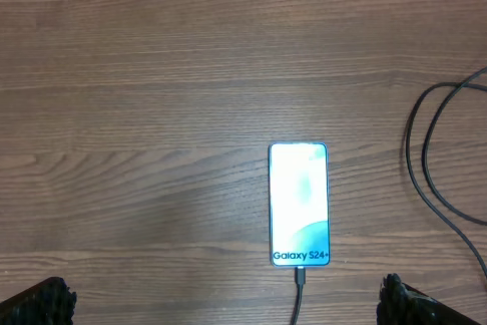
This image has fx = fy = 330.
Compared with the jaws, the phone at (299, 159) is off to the right.
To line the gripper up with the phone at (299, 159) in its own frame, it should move 3.5 inches right and 3.5 inches down.
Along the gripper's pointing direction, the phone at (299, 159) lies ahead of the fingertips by 12.5 inches.
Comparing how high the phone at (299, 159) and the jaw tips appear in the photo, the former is higher.
